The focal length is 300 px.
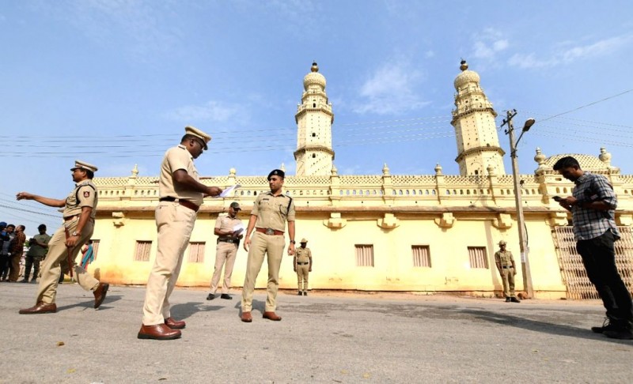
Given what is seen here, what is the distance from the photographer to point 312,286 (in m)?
12.0

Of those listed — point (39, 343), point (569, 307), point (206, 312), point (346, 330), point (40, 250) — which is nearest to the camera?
point (39, 343)

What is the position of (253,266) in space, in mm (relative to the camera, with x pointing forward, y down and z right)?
(3889, 961, -808)

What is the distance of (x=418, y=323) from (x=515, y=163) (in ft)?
36.3

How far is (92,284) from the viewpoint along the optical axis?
13.3 feet

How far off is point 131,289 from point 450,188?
499 inches

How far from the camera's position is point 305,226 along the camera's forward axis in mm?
12648

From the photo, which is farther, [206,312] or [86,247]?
[86,247]

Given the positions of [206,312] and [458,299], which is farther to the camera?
[458,299]

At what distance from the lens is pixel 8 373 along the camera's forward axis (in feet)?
5.28

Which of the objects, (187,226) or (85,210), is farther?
(85,210)

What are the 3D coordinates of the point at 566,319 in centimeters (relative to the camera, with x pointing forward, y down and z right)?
(466, 197, 385)

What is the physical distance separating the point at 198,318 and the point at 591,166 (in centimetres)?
1822

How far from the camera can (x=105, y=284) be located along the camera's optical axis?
4.09 m

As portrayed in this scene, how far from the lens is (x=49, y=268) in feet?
12.2

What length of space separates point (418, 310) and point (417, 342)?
324cm

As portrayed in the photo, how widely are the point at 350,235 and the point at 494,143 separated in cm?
2455

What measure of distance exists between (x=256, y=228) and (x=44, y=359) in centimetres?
244

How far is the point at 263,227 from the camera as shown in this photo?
4.01 metres

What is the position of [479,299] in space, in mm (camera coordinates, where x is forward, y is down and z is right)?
(11016, 3903, 5947)

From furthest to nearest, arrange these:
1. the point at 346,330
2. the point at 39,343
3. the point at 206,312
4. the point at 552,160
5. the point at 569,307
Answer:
the point at 552,160 > the point at 569,307 > the point at 206,312 > the point at 346,330 > the point at 39,343

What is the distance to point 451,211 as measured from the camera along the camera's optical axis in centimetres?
1229

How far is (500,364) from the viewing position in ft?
7.05
